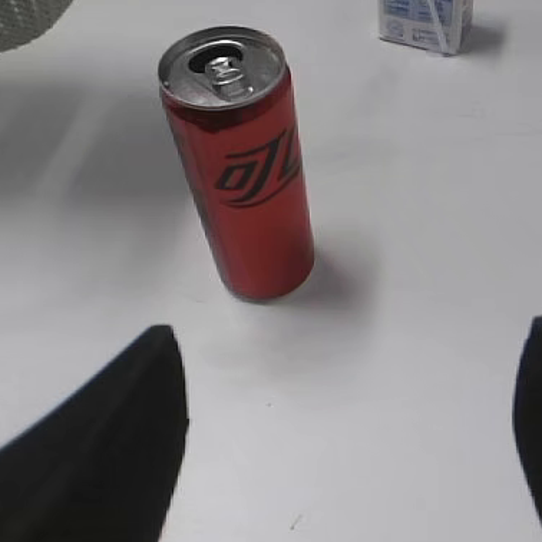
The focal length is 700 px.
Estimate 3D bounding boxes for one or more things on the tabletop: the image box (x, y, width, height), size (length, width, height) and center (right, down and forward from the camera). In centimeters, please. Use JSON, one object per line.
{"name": "red soda can", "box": [158, 27, 156, 273], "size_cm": [5.1, 4.7, 14.1], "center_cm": [-0.8, -4.1, 34.4]}

